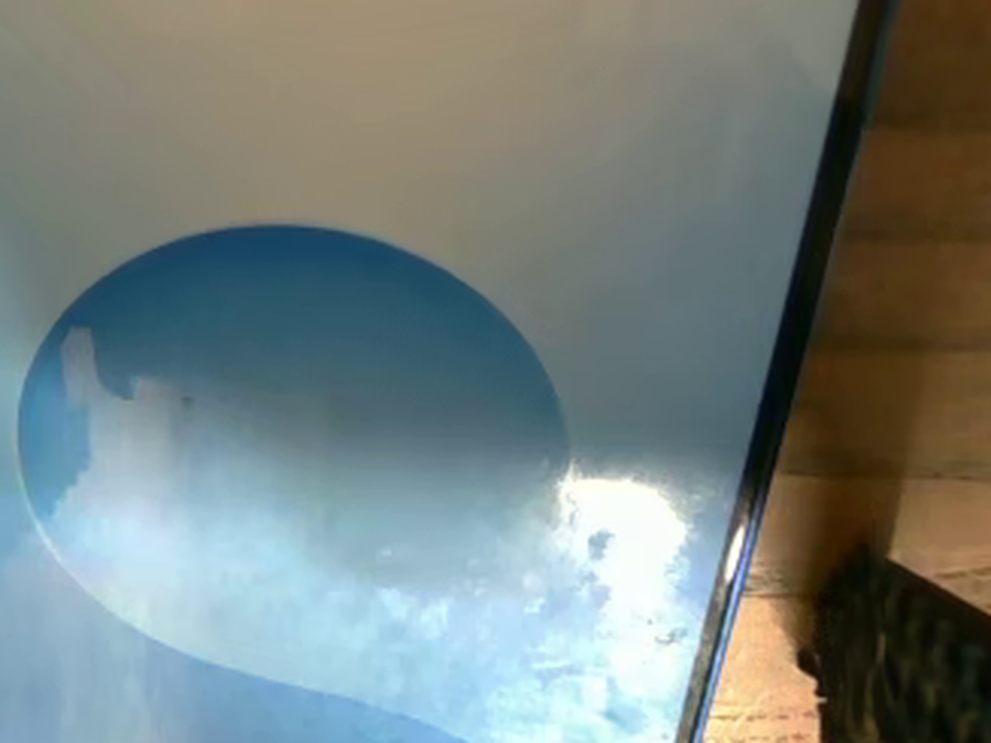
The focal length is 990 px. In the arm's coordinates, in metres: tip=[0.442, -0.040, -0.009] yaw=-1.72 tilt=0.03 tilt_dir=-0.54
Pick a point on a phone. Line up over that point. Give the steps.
Phone: pixel (301, 107)
Spot straight below the gripper: (349, 613)
Offset right in the picture ≈ -0.004 m
Offset up in the picture ≈ 0.051 m
Picture right, in the arm's axes = (cos(yaw), sin(yaw)) = (cos(-1.72), sin(-1.72)) = (-0.149, -0.989)
Picture up, in the arm's axes = (-sin(yaw), cos(yaw)) = (0.989, -0.149)
Move = offset right × picture right + offset up × picture up = -0.004 × (-0.149, -0.989) + 0.051 × (0.989, -0.149) = (0.051, -0.004) m
Goal = tip + move = (0.442, -0.040) + (0.051, -0.004) = (0.493, -0.044) m
Distance to move = √(0.051² + (-0.004)²) = 0.051 m
Lined up before the move (within 0.02 m)? 0.051 ≥ 0.02, so no
